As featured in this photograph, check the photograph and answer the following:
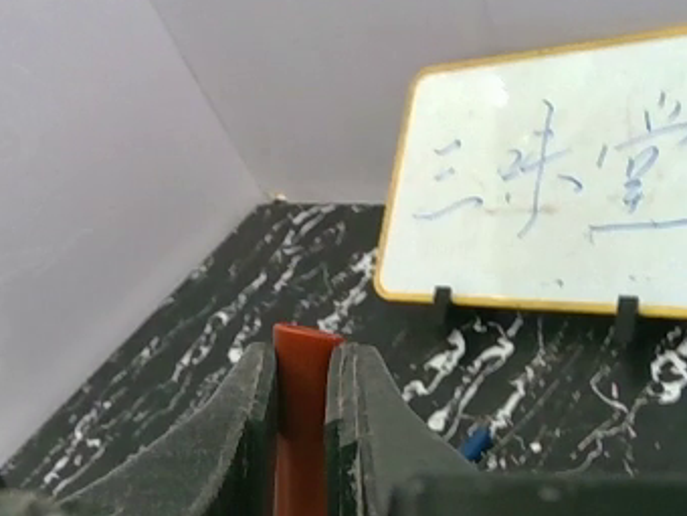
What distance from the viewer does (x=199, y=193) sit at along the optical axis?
3.128 feet

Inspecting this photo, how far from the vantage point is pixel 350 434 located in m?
0.097

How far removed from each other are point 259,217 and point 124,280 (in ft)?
0.575

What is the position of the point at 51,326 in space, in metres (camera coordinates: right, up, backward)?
(-0.304, -0.072, -0.828)

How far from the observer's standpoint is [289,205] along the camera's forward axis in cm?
94.7

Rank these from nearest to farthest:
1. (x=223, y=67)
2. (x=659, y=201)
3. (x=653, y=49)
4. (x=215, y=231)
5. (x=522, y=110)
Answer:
(x=659, y=201) < (x=653, y=49) < (x=522, y=110) < (x=223, y=67) < (x=215, y=231)

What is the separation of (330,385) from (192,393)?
2.063ft

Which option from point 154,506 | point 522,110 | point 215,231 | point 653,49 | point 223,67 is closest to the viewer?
point 154,506

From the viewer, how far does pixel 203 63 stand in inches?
35.93

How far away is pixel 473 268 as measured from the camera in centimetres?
61.5

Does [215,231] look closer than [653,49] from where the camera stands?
No

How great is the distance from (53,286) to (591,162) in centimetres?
55.1

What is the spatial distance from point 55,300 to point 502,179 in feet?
1.586

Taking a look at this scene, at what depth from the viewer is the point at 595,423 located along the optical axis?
1.645 feet

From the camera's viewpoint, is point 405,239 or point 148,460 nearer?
point 148,460

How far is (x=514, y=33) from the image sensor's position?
0.660m

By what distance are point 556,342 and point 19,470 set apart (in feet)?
1.673

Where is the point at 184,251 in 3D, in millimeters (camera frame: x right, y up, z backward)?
(-186, 7, -936)

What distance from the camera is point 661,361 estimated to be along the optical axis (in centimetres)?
51.9

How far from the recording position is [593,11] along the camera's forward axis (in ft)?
1.992

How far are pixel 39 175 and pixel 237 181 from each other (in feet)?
0.835

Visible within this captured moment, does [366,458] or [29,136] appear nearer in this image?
[366,458]

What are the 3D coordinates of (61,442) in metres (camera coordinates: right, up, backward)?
(-0.267, -0.174, -0.751)
